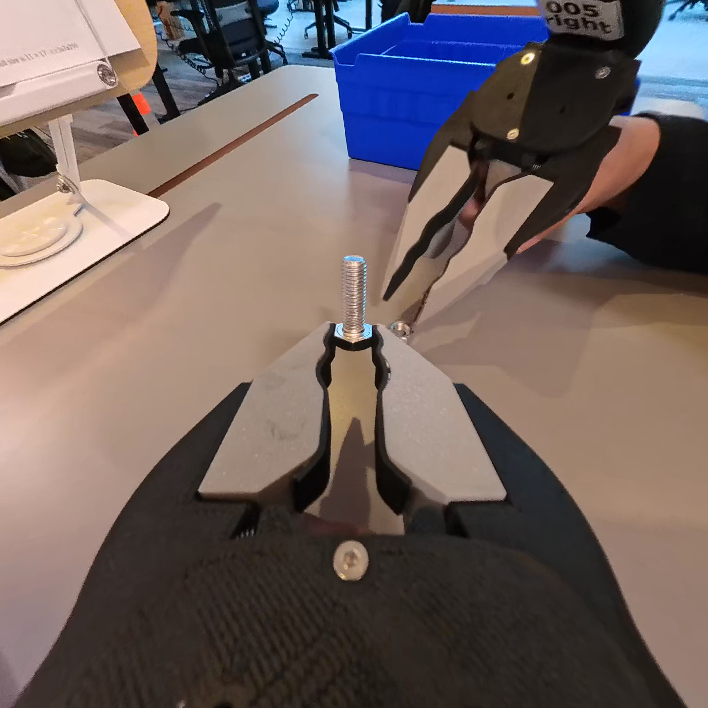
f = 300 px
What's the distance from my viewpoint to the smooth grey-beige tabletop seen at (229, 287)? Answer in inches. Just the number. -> 10.4
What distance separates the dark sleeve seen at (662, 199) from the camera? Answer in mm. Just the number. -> 210
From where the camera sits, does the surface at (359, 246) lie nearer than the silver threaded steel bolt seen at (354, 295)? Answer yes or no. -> No
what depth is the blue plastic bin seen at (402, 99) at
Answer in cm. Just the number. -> 31.1
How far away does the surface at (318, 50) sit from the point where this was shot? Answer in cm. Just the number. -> 354.8
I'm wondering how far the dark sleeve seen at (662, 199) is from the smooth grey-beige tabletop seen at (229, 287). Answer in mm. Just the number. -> 336
